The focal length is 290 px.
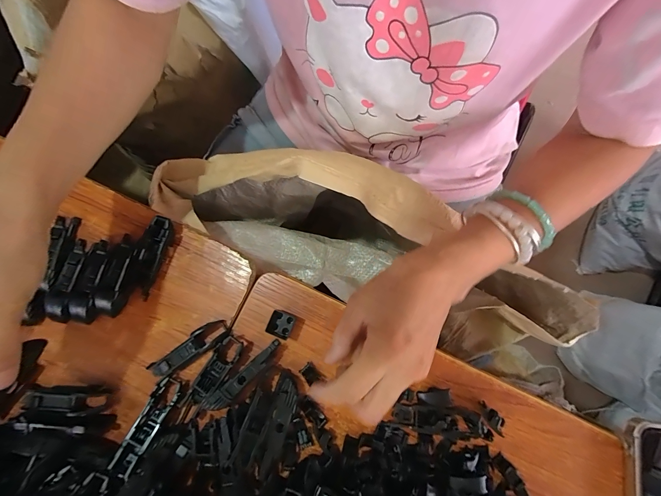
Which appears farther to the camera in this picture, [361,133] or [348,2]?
[361,133]

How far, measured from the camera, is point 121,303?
0.829 feet

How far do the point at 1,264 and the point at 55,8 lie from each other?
0.290m

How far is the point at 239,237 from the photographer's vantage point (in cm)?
35.1

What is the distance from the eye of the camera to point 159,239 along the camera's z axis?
258 millimetres

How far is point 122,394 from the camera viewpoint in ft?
0.806

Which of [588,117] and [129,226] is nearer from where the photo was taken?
[588,117]

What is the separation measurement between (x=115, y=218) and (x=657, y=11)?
0.403m

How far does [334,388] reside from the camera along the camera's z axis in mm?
187

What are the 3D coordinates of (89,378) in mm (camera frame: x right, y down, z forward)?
(-206, 112, 249)

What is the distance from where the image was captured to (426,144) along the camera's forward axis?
1.057 ft

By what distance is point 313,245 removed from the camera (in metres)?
0.372

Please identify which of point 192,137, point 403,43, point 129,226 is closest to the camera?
point 403,43

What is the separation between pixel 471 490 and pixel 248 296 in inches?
8.94

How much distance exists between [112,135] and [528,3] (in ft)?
0.993

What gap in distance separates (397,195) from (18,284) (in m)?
0.285

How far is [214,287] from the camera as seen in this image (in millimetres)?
261

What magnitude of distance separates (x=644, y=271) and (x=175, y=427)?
1.263 metres

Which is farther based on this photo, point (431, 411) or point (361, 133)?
point (361, 133)

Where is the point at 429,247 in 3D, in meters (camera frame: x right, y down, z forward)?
(0.074, 0.000, 0.216)

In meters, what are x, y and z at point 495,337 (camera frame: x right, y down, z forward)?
(0.193, 0.105, 0.340)

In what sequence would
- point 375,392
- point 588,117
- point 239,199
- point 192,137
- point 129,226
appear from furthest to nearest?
1. point 192,137
2. point 239,199
3. point 129,226
4. point 588,117
5. point 375,392

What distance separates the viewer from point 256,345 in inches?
9.96
